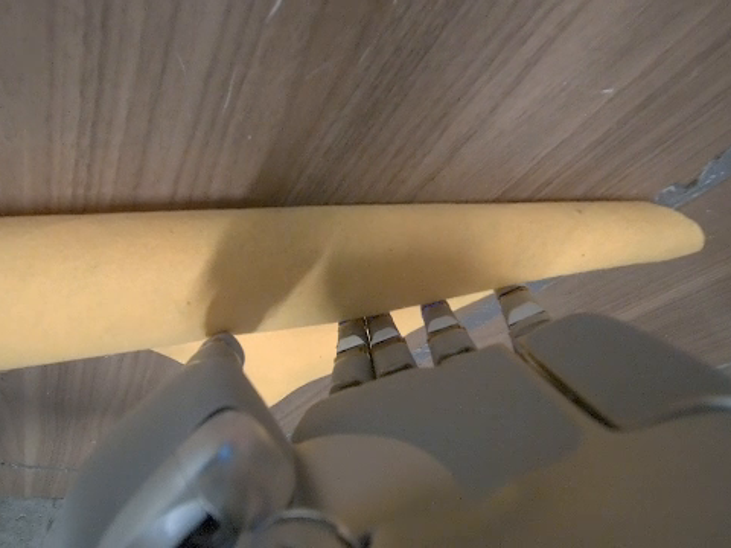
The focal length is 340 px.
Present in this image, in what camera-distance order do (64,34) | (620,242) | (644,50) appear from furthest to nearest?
(620,242) > (644,50) > (64,34)

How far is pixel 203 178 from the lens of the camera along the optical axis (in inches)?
4.41

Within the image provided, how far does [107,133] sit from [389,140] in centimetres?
8.9

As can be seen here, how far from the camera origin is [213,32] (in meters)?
0.088

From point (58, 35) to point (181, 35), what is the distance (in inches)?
1.18

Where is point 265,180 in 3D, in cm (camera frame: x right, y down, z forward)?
(-3.6, -3.0, 11.6)

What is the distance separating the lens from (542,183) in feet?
0.446

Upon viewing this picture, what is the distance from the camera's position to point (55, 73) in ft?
0.275

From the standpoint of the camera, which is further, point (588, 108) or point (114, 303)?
point (588, 108)

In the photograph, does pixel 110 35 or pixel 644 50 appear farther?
pixel 644 50

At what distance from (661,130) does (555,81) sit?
0.046 meters

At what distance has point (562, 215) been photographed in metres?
0.131

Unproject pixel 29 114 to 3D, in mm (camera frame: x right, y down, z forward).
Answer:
(-98, -43, 89)

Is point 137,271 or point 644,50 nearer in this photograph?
point 137,271

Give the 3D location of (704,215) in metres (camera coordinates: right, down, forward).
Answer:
(0.137, -0.022, 0.158)

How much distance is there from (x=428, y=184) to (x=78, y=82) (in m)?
0.113

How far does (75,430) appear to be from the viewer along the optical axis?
0.236m

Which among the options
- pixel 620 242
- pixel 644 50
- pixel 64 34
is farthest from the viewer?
pixel 620 242

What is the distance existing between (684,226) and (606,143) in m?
0.056

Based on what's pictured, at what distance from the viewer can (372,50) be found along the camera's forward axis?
0.098 metres

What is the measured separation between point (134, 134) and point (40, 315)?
5.5 centimetres

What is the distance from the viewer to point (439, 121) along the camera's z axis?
11.4cm

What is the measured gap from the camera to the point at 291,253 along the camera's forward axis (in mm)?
102
